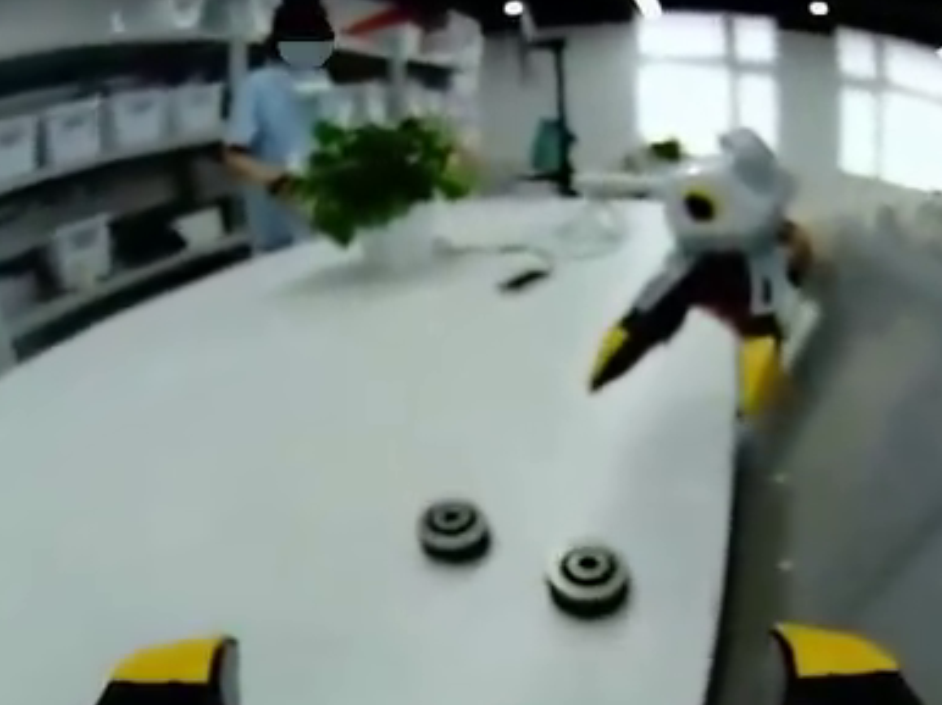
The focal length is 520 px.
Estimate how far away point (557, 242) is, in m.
1.097
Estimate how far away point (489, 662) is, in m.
0.227
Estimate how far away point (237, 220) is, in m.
2.507
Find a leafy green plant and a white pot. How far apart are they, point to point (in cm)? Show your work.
Leafy green plant: pixel (369, 171), depth ≈ 82.4 cm
White pot: pixel (401, 245), depth ≈ 91.5 cm
Offset across the image ≈ 12.1 cm
Depth offset = 91.5 − 82.4 = 9.1 cm
Total distance = √(offset across the image² + depth offset²) = √(12.1² + 9.1²) = 15.1 cm
